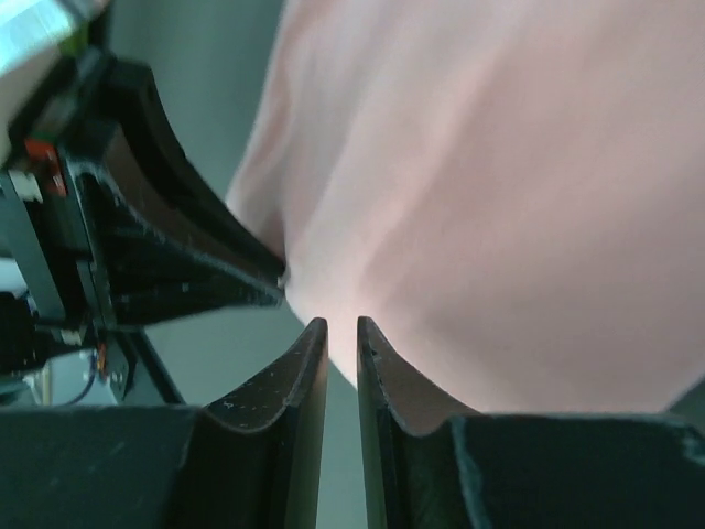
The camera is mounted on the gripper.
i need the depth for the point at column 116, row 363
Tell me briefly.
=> Looks like 51.0 centimetres.
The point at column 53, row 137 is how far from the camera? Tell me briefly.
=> Approximately 13.1 centimetres.
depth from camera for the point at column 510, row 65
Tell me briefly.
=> I'd estimate 14.7 centimetres.
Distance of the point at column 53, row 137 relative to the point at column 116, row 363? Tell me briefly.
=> Around 45.1 centimetres.
